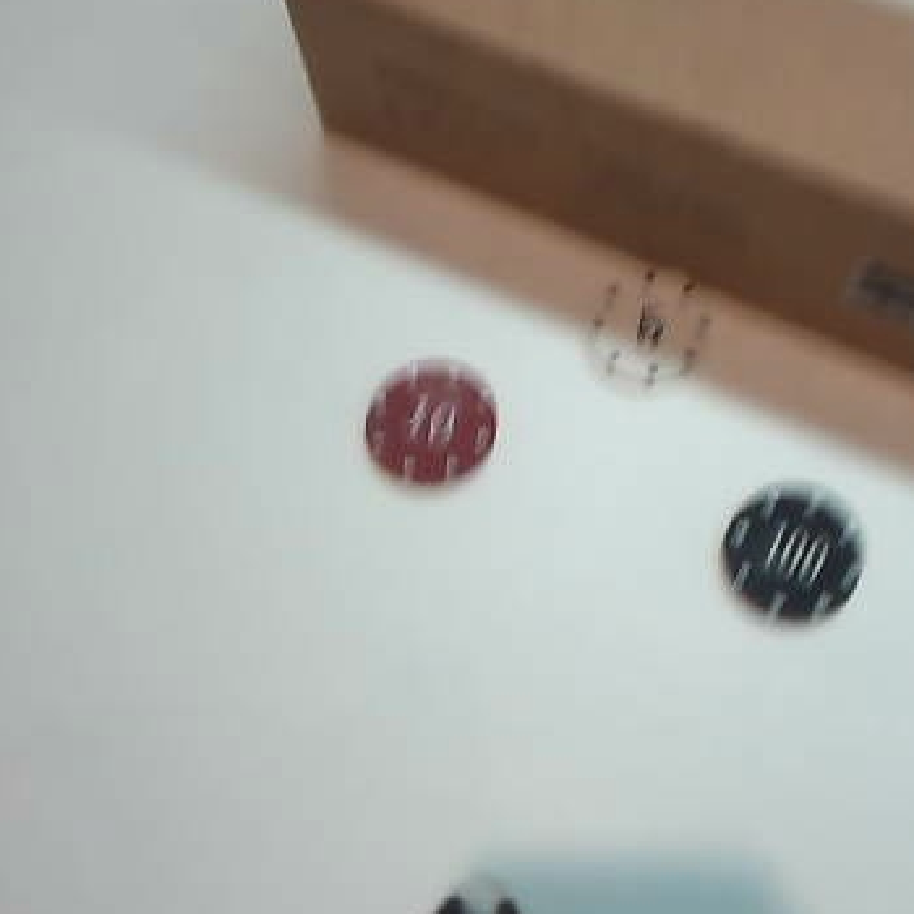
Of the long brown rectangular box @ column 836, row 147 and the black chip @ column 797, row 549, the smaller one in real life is the black chip.
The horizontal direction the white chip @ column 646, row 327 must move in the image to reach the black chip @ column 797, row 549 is right.
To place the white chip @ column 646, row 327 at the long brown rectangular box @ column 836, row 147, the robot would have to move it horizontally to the right in the image.
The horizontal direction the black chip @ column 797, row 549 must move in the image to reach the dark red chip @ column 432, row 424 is left.
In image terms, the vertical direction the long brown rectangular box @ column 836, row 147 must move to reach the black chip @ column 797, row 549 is down.
